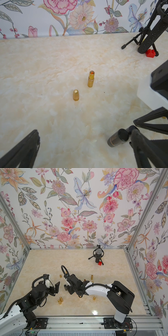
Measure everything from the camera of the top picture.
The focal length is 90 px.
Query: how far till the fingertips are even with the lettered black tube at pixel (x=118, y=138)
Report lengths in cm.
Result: approximately 4.3 cm
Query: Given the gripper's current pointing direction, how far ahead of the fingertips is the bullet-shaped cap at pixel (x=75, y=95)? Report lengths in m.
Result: approximately 0.162 m
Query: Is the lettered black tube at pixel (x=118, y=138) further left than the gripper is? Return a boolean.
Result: false
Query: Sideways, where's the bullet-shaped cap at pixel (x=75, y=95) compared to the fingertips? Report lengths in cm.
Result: 2.7 cm to the left
